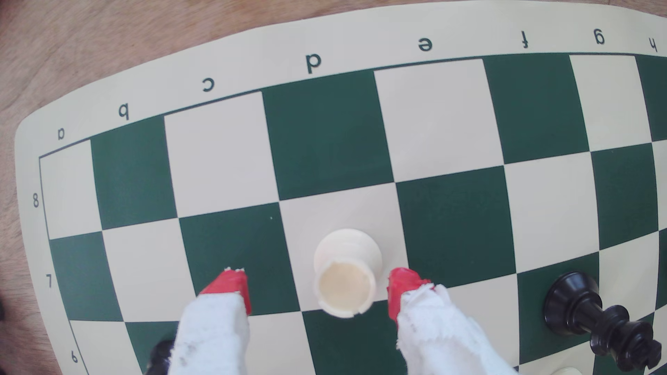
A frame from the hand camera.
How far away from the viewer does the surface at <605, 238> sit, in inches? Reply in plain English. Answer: Measured from the camera, the surface at <605, 238> is 5.3 inches away.
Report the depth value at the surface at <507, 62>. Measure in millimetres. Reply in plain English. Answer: From where the picture was taken, the surface at <507, 62> is about 132 millimetres away.
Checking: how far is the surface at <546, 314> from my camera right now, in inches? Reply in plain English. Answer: The distance from the camera to the surface at <546, 314> is 5.2 inches.
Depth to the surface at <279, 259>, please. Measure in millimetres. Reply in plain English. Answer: The surface at <279, 259> lies at roughly 138 millimetres from the camera.
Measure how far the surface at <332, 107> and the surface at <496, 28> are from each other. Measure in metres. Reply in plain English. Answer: The surface at <332, 107> and the surface at <496, 28> sit about 0.065 metres from each other.
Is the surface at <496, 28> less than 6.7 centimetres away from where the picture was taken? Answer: no
